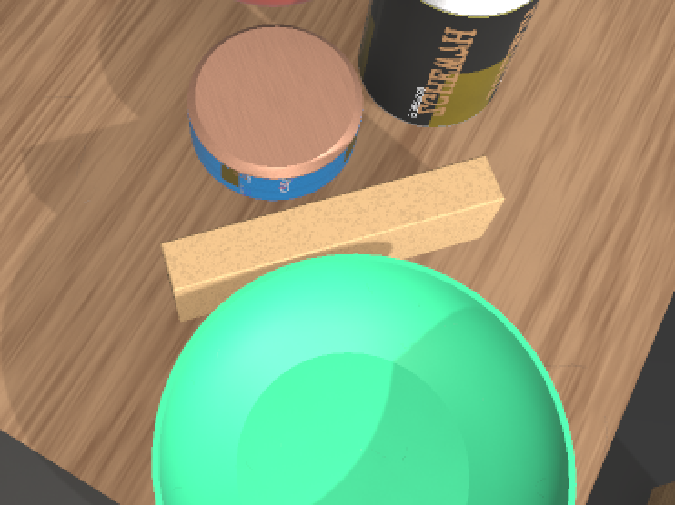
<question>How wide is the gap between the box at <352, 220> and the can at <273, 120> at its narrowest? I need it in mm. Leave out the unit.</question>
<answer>21</answer>
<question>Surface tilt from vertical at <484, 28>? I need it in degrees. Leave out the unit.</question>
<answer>0</answer>
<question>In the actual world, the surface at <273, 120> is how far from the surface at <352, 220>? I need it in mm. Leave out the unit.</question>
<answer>67</answer>
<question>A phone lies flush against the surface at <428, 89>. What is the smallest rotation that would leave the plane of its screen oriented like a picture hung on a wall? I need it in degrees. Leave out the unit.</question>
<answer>0</answer>
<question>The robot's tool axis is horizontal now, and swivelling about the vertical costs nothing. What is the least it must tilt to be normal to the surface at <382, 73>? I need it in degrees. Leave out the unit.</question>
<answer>0</answer>
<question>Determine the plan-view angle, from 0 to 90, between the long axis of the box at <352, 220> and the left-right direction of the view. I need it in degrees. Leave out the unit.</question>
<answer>18</answer>
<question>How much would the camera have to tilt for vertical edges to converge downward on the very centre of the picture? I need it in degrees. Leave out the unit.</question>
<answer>20</answer>
